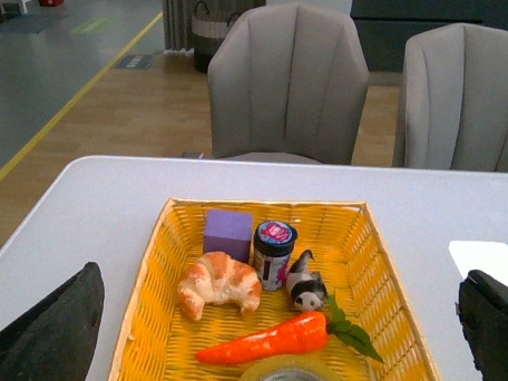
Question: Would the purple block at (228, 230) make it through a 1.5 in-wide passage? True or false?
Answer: False

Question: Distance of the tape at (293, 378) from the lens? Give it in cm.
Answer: Approximately 40.3 cm

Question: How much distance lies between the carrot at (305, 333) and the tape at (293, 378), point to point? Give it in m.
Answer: Approximately 0.059 m

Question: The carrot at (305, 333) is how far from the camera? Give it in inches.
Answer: Approximately 17.9 in

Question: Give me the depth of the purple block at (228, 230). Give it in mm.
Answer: Approximately 546 mm

